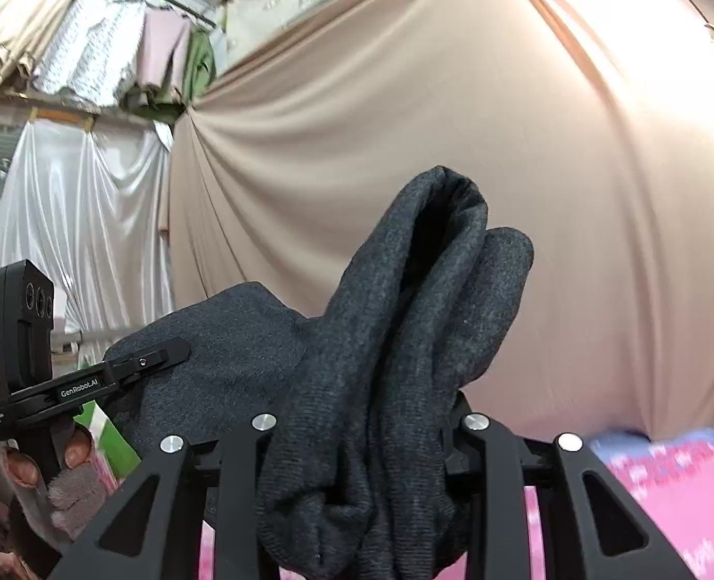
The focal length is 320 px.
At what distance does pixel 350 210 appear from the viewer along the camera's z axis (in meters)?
0.562

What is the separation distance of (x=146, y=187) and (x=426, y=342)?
1.072m

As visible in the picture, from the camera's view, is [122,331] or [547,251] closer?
[547,251]

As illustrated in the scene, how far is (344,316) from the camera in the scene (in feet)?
0.292

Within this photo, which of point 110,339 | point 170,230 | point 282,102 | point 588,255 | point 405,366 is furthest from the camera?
point 170,230

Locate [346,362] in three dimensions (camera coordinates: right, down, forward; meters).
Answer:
(-0.003, 0.019, 0.083)

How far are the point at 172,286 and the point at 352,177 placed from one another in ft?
2.324

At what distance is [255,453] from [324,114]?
24.73 inches

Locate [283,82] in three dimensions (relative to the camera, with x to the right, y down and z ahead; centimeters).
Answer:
(-17.7, -47.8, 60.7)

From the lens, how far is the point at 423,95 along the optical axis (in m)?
0.479

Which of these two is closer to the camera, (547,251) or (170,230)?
(547,251)

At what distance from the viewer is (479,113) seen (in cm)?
44.6

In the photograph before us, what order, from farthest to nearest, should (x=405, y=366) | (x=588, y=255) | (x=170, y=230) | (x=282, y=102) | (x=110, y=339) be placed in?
(x=170, y=230) → (x=110, y=339) → (x=282, y=102) → (x=588, y=255) → (x=405, y=366)

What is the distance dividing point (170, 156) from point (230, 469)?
3.716ft

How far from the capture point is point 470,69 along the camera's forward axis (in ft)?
1.429

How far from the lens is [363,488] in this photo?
2.78 inches

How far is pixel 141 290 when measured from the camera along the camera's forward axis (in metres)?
0.807

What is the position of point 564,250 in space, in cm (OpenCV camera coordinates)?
(32.9, -6.1, 42.4)

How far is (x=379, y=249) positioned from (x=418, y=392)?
0.044m

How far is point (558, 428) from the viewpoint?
0.487 m

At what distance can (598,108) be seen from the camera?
0.350 meters

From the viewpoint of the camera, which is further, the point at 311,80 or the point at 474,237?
the point at 311,80

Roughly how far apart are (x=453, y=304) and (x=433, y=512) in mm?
64
